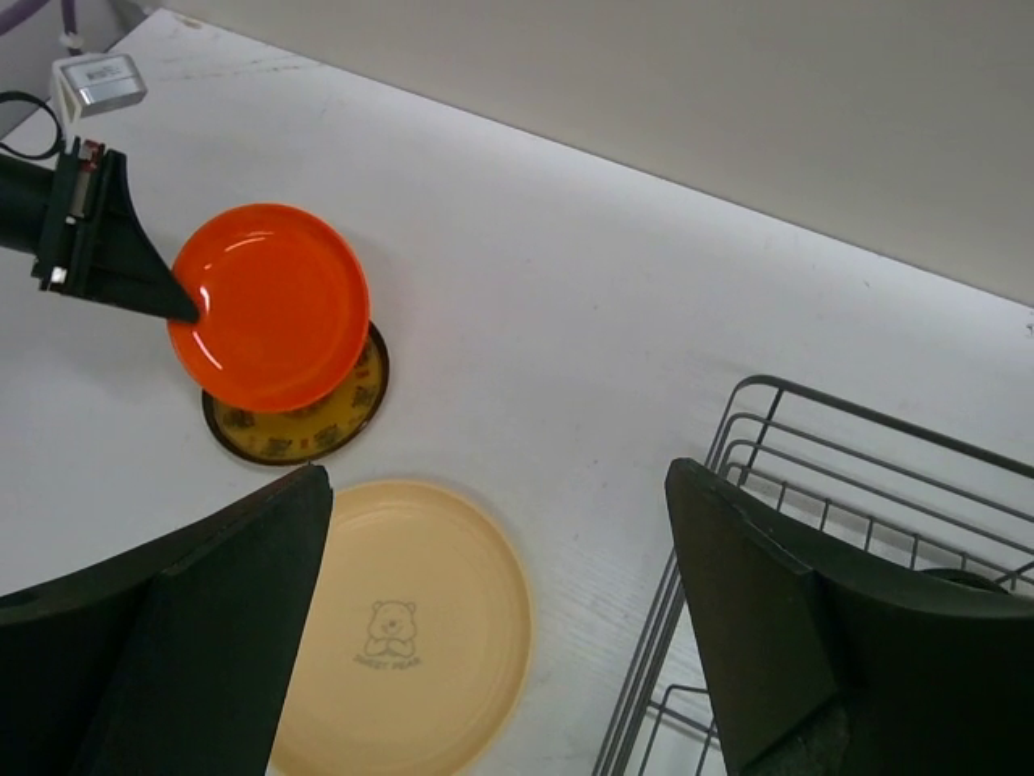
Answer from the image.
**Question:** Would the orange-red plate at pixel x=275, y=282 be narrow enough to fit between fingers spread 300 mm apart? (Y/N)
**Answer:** Y

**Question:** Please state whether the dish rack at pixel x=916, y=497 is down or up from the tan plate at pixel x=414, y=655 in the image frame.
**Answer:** up

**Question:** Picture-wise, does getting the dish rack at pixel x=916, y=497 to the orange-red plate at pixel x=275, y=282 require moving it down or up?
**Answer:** up

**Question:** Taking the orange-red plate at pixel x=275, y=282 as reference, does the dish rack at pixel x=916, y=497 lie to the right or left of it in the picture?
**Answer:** right

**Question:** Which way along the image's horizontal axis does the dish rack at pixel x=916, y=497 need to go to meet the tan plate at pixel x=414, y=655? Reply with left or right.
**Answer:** left

